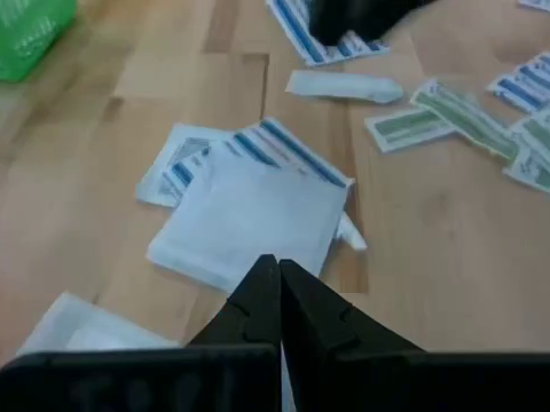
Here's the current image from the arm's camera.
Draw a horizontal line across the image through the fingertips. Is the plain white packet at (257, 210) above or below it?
Above

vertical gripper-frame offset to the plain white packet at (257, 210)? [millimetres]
Up: 3 millimetres

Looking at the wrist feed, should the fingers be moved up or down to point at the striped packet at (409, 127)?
Up

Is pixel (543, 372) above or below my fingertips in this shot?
Below

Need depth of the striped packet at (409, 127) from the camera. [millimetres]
178 millimetres

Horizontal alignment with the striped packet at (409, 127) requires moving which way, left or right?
Right

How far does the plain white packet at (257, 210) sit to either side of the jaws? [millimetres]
Left: 7 millimetres

